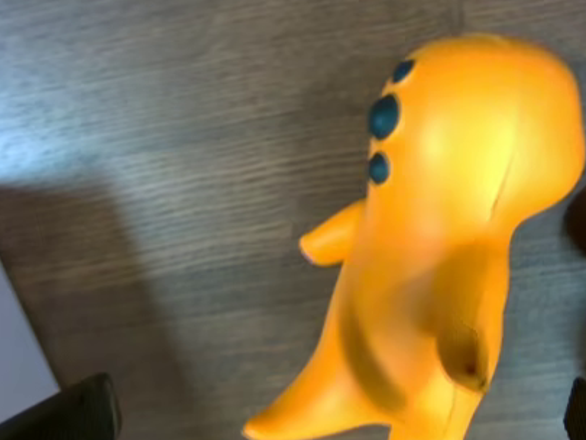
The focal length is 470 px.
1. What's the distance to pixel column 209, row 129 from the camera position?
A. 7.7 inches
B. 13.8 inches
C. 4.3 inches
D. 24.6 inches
A. 7.7 inches
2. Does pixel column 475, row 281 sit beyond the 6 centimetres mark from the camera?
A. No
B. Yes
B. Yes
